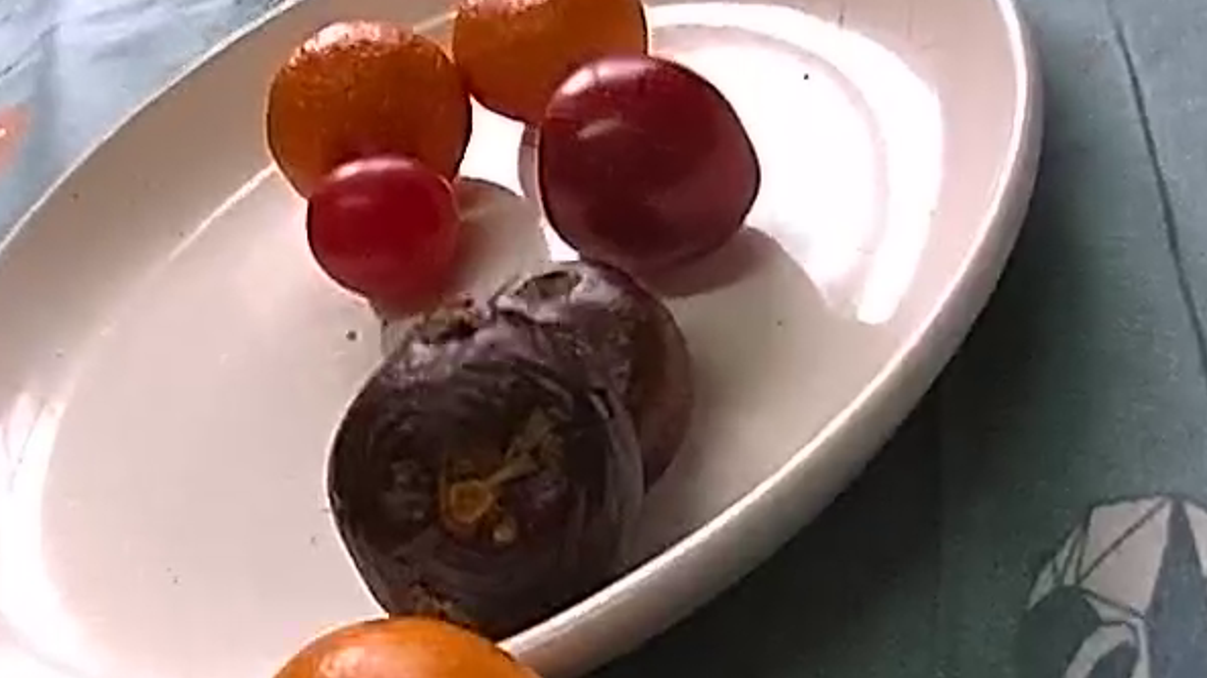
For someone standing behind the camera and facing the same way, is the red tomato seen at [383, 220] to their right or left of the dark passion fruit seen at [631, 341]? left
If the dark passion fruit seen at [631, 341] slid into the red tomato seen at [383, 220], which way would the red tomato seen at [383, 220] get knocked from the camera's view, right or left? left
